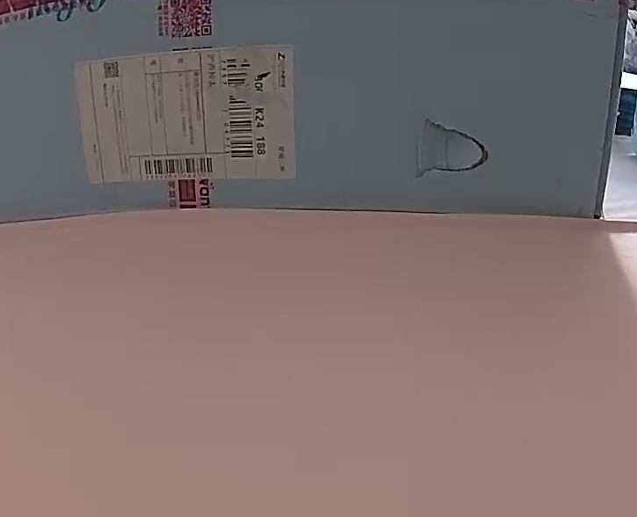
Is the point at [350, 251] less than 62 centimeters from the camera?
yes

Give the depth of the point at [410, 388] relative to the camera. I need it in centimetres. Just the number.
21.1

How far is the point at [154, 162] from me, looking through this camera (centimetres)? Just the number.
36.9

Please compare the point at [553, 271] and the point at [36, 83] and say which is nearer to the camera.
point at [553, 271]

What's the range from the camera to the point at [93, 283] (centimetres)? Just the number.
29.9

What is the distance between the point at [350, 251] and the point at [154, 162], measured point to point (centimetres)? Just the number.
13.5

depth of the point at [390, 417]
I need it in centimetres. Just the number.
19.8

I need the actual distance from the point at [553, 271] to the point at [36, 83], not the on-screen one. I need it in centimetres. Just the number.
30.4

